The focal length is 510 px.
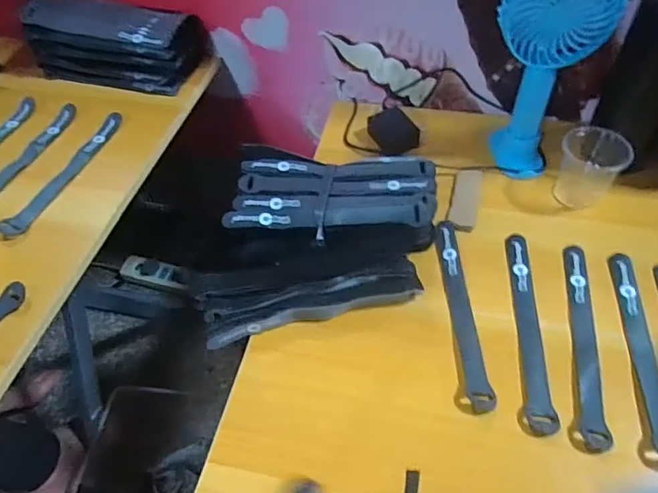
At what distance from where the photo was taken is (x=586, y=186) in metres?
0.552

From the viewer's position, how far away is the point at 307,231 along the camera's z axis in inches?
19.85

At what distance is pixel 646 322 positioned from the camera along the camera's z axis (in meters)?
0.455

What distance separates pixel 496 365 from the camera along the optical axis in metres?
0.431

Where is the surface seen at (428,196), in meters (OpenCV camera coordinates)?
(0.100, -0.050, 0.509)

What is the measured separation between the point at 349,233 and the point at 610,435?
0.274 metres

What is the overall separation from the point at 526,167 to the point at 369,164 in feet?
0.637

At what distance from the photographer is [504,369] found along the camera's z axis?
0.428 meters

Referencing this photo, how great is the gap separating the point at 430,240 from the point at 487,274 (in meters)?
0.064

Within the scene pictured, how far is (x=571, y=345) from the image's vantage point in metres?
0.441

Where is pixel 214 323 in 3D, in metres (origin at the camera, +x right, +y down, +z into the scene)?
(-0.103, 0.069, 0.456)

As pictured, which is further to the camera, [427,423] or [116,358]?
[116,358]

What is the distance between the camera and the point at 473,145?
2.069ft

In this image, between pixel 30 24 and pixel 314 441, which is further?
pixel 30 24

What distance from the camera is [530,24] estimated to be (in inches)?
19.84

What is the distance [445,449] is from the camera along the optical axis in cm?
38.7

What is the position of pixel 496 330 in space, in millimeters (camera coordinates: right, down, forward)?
(150, 75, 453)

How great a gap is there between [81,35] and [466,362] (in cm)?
65.5

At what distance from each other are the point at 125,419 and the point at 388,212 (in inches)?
25.25

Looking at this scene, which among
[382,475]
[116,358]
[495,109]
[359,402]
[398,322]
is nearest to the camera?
[382,475]

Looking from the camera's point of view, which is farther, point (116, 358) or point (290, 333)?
point (116, 358)

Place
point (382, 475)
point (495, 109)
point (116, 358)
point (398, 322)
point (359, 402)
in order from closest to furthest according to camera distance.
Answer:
point (382, 475) < point (359, 402) < point (398, 322) < point (495, 109) < point (116, 358)

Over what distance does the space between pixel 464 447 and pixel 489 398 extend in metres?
0.048
